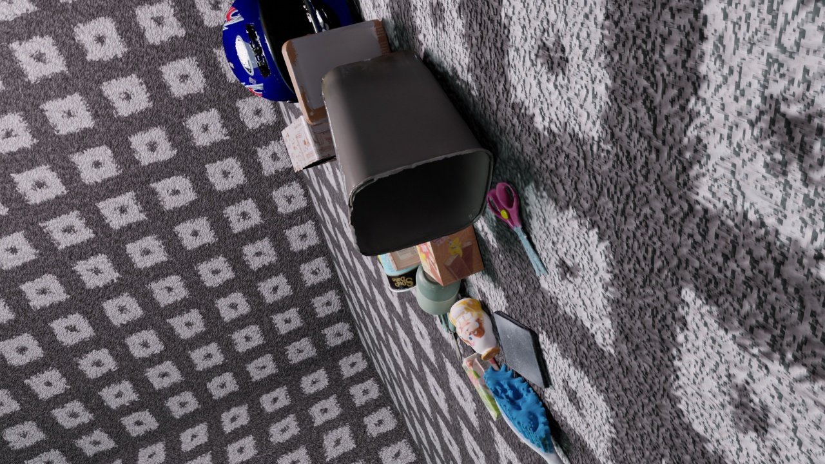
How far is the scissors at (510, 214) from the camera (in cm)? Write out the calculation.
Opposite edges: (490, 190), (547, 273)
True span across the view ~ 12.7 cm
Span in the image = sqrt((547 - 490)**2 + (273 - 190)**2) = 101 px
Focal length ~ 590 px
Depth = focal length * true span / span in the image = 590 * 12.7 / 101 = 74.2 cm
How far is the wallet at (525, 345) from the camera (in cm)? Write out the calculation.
Opposite edges: (494, 312), (548, 387)
True span across the view ~ 14.4 cm
Span in the image = sqrt((548 - 494)**2 + (387 - 312)**2) = 92 px
Depth = focal length * true span / span in the image = 590 * 14.4 / 92 = 92.3 cm
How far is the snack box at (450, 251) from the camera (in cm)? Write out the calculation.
Opposite edges: (422, 267), (478, 245)
True span across the view ~ 10.0 cm
Span in the image = sqrt((478 - 422)**2 + (267 - 245)**2) = 60 px
Depth = focal length * true span / span in the image = 590 * 10.0 / 60 = 98.3 cm
